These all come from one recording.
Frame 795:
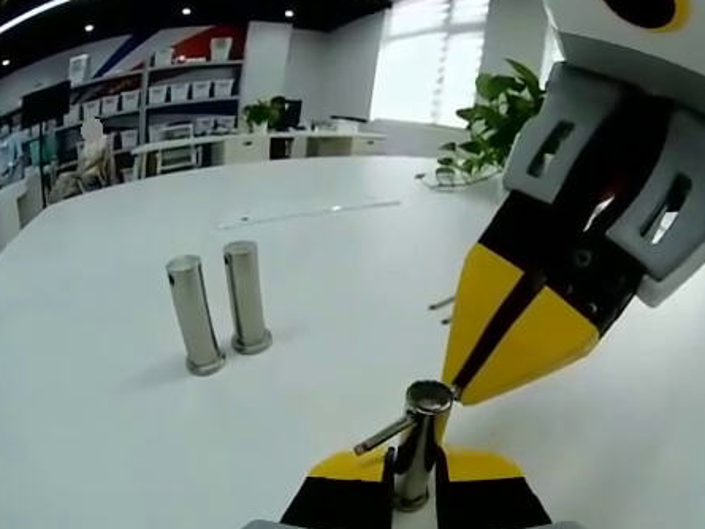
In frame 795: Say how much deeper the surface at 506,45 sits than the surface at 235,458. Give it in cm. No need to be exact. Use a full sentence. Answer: Relative to the camera, the surface at 506,45 is deeper than the surface at 235,458 by 213 cm.
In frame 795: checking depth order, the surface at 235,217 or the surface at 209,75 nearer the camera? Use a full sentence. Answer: Of the surface at 235,217 and the surface at 209,75, the lower depth value goes to the surface at 235,217.
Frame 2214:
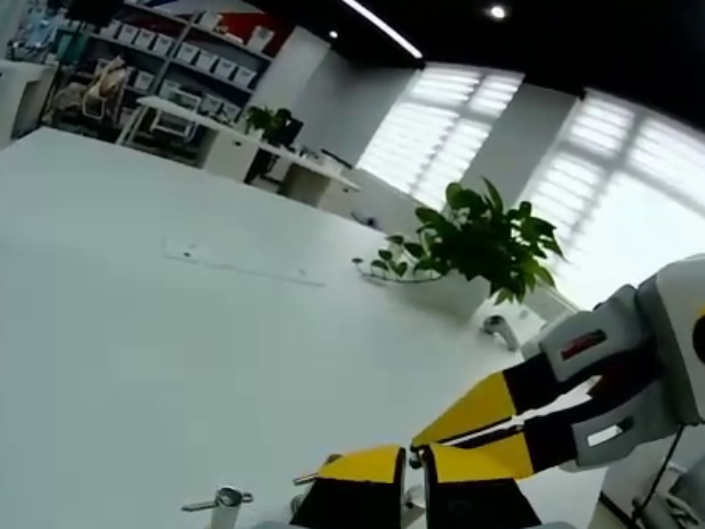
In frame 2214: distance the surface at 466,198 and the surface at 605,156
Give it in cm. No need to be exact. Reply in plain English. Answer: Straight-line distance, the surface at 466,198 to the surface at 605,156: 218 cm.
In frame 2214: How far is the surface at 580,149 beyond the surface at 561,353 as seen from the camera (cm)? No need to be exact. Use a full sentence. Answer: Taking the surface at 561,353 as the reference, the surface at 580,149 is farther away by 208 cm.
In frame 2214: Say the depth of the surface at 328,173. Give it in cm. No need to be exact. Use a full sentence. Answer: Relative to the camera, the surface at 328,173 sits at a depth of 331 cm.
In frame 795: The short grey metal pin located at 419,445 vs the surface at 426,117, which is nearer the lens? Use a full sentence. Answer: Between the short grey metal pin located at 419,445 and the surface at 426,117, the one that comes first in depth is the short grey metal pin located at 419,445.
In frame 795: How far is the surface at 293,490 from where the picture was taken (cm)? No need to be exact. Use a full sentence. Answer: The surface at 293,490 lies at roughly 11 cm from the camera.
